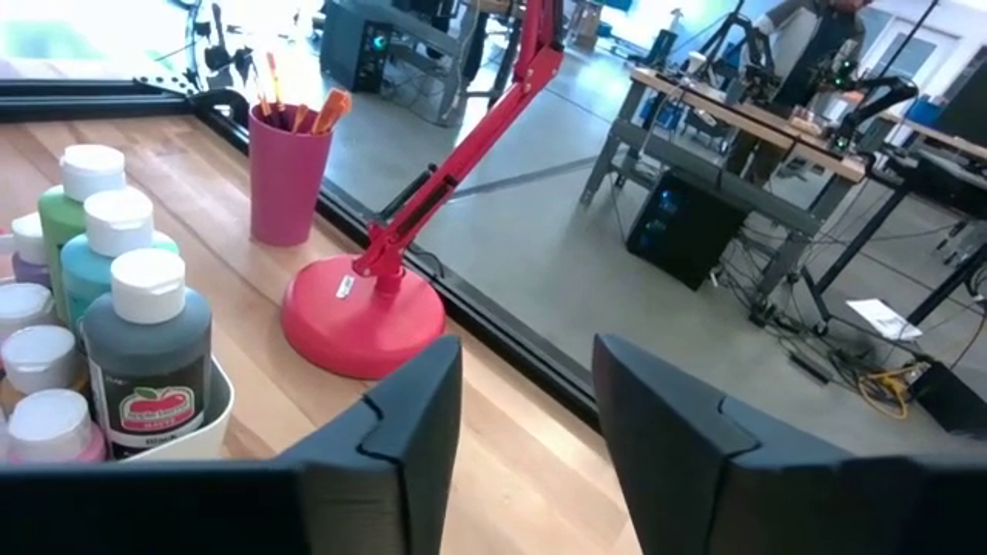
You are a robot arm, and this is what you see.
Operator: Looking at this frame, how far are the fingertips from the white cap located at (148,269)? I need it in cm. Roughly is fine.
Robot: 19cm
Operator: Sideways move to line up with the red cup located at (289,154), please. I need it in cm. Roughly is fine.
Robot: 20cm left
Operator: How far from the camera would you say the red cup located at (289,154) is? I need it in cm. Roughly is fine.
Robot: 47cm
